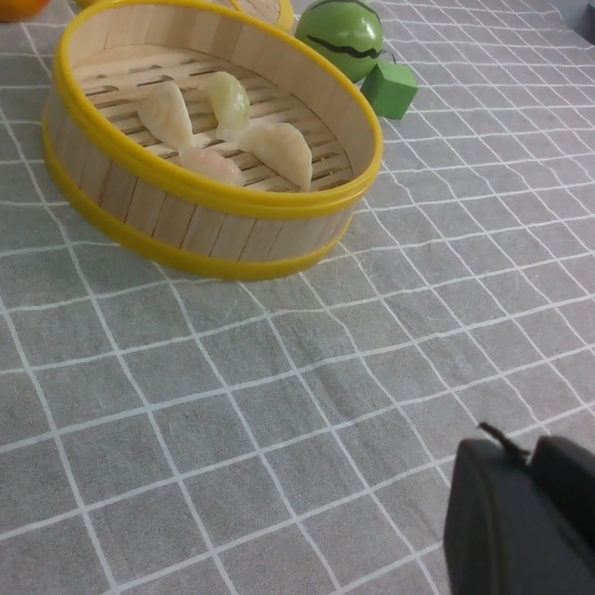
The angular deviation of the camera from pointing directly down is 49°.
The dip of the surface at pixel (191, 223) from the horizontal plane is 90°.
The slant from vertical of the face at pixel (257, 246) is 1°.
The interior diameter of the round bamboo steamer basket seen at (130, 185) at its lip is 7.9 inches.
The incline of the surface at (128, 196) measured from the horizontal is 90°.
